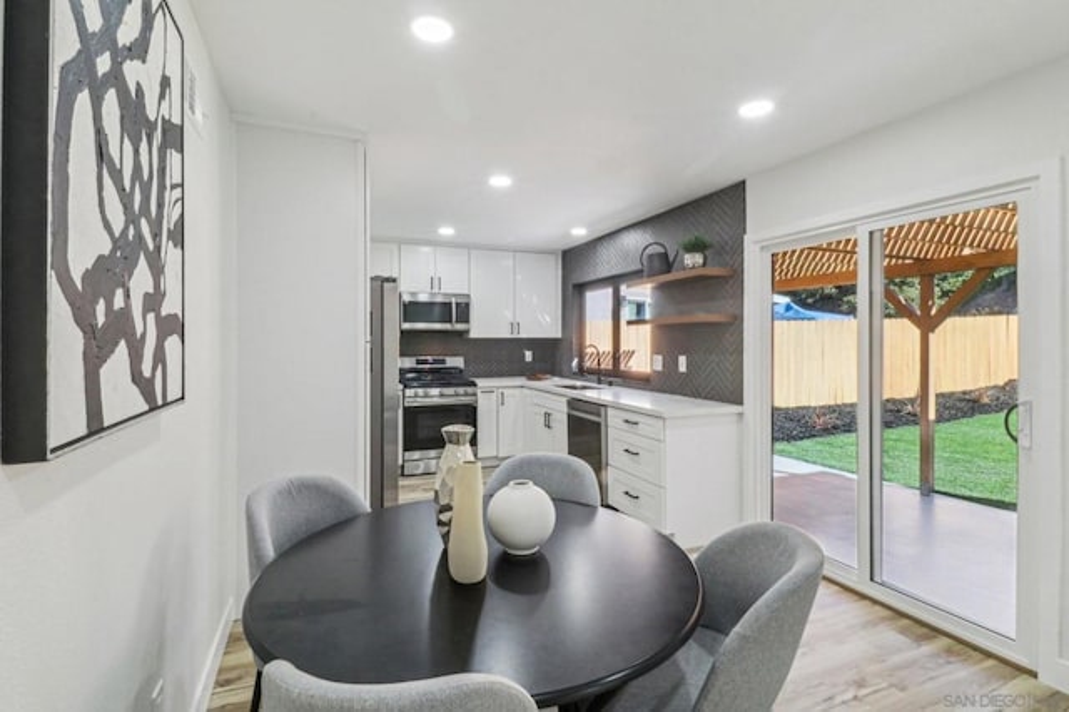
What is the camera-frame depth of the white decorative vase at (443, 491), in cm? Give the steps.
Edge pixels: (459, 424), (445, 544)
Real size parallel to the image plane ≈ 34.3 cm
Apparent size = √((459 − 445)² + (544 − 424)²) = 121 px
Focal length ≈ 540 px
Depth = focal length × real size / apparent size = 540 × 34.3 / 121 = 153.1 cm
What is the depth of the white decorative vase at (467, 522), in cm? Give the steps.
Edge pixels: (467, 460), (467, 584)
Real size parallel to the image plane ≈ 30.1 cm
Apparent size = 584 − 460 = 124 px
Depth = focal length × real size / apparent size = 540 × 30.1 / 124 = 131.1 cm
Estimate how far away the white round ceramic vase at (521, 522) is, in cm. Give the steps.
Edge pixels: (521, 479), (521, 556)
Real size parallel to the image plane ≈ 21.0 cm
Apparent size = 556 − 479 = 77 px
Depth = focal length × real size / apparent size = 540 × 21.0 / 77 = 147.3 cm
